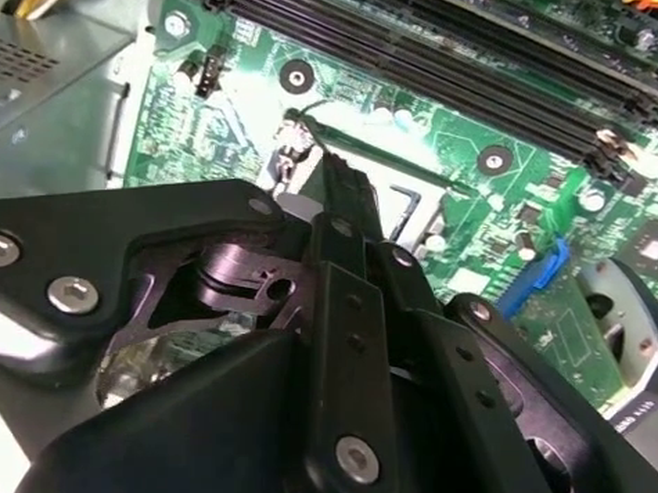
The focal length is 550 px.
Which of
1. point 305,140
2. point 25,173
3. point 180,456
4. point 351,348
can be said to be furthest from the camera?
point 305,140

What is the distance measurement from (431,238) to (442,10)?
0.084 m

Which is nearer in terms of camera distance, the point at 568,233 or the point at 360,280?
the point at 360,280

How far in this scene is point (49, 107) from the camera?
14.2cm

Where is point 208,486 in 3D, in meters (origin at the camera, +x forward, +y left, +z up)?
(0.060, 0.013, -0.027)

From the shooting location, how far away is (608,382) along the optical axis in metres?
0.159

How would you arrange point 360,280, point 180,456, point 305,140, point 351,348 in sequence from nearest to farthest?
point 180,456 → point 351,348 → point 360,280 → point 305,140

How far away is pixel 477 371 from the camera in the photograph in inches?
3.69

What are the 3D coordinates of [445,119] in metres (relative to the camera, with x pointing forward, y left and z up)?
(0.189, -0.040, 0.044)

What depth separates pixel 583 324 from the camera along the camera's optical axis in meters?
0.178

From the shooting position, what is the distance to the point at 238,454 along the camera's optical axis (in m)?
0.066

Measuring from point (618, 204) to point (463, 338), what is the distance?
13.1cm

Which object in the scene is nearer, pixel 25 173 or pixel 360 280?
pixel 360 280

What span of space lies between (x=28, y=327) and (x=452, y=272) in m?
0.183

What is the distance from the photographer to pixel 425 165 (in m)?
0.200

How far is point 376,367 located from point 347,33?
124mm

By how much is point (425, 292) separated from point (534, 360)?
0.085ft

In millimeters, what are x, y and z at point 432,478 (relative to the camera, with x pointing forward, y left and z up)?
(78, -14, -32)

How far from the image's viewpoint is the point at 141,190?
0.097 m

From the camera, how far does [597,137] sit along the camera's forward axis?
182mm

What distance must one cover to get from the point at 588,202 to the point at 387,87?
8.3cm

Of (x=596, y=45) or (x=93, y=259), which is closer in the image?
(x=93, y=259)

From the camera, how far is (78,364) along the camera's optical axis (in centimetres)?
6.8
